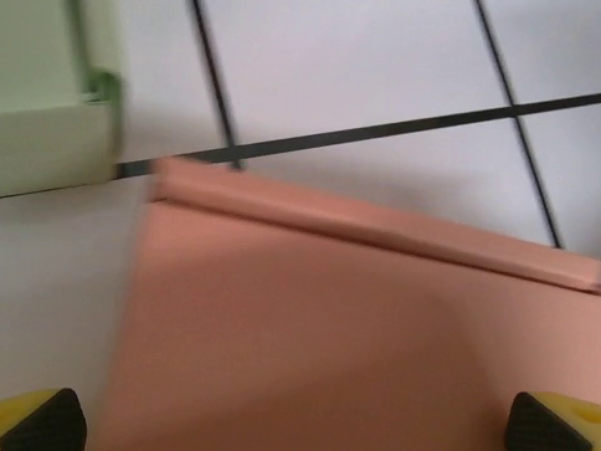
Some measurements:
Input: Estimate depth: the surface at (56, 191).
a: 16.8 cm b: 24.0 cm c: 34.4 cm d: 11.7 cm
Output: d
Input: Guess how far the surface at (503, 92) is from the lens.
a: 11.2 cm b: 16.9 cm
Output: b
Input: Calculate the distance from the surface at (175, 337) to the surface at (270, 369).
a: 3.0 cm b: 1.7 cm
Output: b
Input: Could you estimate how far the surface at (98, 169) is from the camera?
a: 15.9 cm b: 8.1 cm c: 11.3 cm d: 22.3 cm
Output: c
Input: Does the surface at (175, 337) or the surface at (127, 76) sit farther from the camera?
a: the surface at (175, 337) b: the surface at (127, 76)
Output: b
